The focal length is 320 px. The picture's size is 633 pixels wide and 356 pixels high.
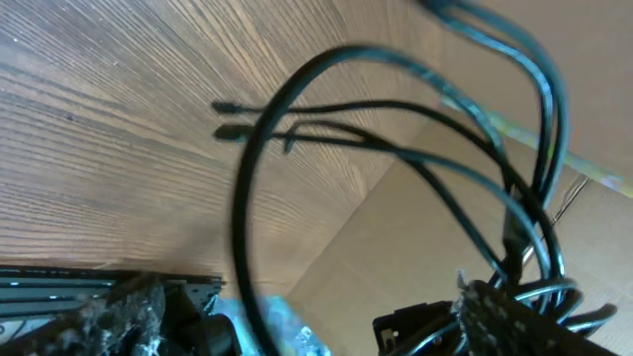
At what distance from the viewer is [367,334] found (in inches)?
35.37

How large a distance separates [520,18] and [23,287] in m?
0.842

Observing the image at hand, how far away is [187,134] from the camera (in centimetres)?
39.9

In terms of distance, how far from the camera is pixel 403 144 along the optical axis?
0.985m

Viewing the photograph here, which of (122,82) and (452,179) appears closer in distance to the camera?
(122,82)

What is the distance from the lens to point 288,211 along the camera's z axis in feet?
2.298

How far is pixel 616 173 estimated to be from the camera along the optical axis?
773 millimetres

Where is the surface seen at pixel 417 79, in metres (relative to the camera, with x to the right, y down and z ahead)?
(0.247, -0.244, 0.791)

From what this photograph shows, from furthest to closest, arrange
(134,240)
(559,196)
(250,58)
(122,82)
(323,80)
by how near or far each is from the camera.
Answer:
(559,196)
(323,80)
(134,240)
(250,58)
(122,82)

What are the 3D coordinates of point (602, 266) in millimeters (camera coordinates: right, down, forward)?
(681, 210, 759)

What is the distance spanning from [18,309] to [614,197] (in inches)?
45.70

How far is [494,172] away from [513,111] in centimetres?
17.5

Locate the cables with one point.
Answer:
(396, 148)

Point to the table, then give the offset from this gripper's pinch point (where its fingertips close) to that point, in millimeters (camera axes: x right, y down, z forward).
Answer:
[90,90], offset (-209, -115, 198)

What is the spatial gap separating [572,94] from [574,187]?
30.0 cm

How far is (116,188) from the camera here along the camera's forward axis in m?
0.370

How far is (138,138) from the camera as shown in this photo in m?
0.356

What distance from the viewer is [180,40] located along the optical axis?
1.074 feet

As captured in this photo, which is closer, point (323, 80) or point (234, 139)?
point (234, 139)
